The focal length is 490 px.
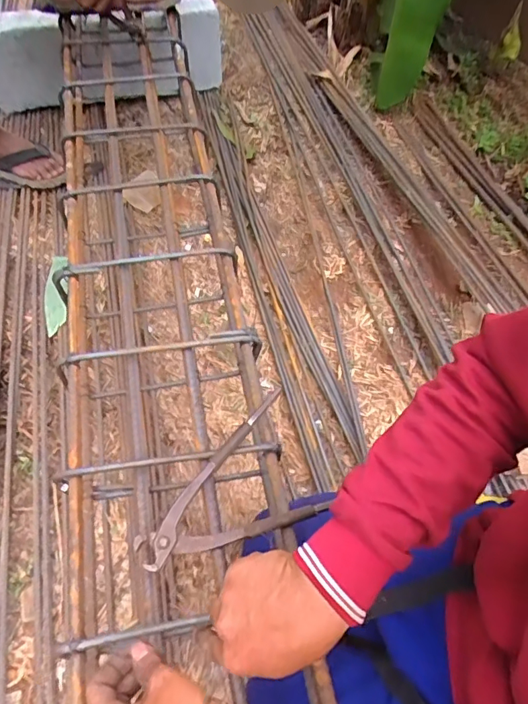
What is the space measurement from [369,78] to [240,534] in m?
1.005

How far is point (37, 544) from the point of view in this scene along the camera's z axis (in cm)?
74.7

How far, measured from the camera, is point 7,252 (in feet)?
3.276

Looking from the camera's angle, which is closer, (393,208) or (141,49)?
(141,49)

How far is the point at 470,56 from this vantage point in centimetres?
106.4

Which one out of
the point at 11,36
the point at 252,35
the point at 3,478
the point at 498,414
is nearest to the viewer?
the point at 498,414

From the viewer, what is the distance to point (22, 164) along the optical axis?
104.7 cm

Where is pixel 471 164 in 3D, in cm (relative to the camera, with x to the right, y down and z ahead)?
(47.4, -42.8, 111.0)

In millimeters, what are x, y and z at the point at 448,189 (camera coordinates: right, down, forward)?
(409, -362, 1082)

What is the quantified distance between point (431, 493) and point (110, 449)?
613 millimetres

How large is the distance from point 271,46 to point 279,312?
27.39 inches

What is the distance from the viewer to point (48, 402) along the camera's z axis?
0.899m

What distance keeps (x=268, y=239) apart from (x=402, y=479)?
2.624 feet

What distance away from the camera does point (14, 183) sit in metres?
1.061

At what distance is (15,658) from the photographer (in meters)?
0.666

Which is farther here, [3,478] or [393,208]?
[393,208]

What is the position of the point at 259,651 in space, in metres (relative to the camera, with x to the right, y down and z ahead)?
(-0.003, 0.219, 0.355)

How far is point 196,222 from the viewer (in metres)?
1.105

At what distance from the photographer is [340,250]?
104.1 centimetres

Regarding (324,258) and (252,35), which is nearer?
(324,258)

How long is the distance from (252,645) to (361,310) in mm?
723

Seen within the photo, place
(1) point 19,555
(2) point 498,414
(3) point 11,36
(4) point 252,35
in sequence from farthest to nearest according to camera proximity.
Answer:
(4) point 252,35, (3) point 11,36, (1) point 19,555, (2) point 498,414

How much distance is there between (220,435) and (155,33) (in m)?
0.764
